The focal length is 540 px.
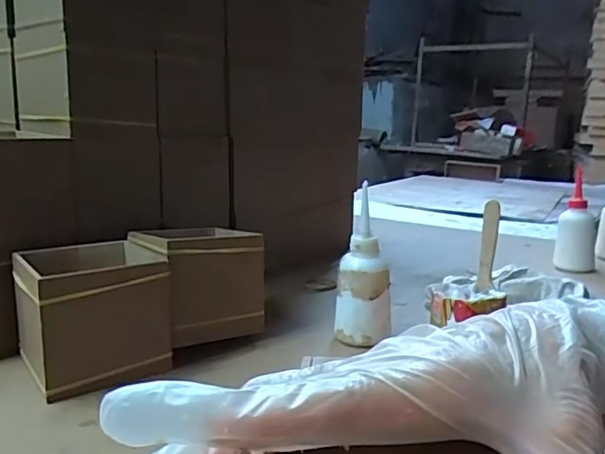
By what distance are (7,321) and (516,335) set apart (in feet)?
1.64

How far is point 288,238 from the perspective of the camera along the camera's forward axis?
36.15 inches

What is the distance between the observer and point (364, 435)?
0.17m

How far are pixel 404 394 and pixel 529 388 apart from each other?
0.04 metres

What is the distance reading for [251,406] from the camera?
0.16 meters

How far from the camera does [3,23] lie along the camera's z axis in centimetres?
59.8

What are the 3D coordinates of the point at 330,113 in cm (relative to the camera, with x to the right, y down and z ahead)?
(5.5, -21.7, 102.3)

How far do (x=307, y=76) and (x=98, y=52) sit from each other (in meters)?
0.37

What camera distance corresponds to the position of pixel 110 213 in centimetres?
58.7

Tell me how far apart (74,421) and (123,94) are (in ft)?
1.43

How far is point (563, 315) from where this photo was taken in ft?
0.71

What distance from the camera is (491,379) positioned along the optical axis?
0.595ft

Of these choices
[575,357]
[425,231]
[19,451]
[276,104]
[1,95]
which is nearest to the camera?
[575,357]

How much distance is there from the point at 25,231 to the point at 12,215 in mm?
19

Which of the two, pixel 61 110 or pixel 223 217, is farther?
pixel 223 217

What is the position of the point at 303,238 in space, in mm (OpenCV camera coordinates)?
(2, 19, 938)

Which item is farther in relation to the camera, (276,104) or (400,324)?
(276,104)

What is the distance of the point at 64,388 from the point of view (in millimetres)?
460

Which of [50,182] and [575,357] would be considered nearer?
[575,357]

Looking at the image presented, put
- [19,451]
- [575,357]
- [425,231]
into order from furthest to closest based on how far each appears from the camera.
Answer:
1. [425,231]
2. [19,451]
3. [575,357]

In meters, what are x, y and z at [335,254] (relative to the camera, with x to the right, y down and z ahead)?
(0.063, 0.051, 1.016)

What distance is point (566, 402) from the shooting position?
0.18m

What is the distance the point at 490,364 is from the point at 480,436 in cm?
2.4
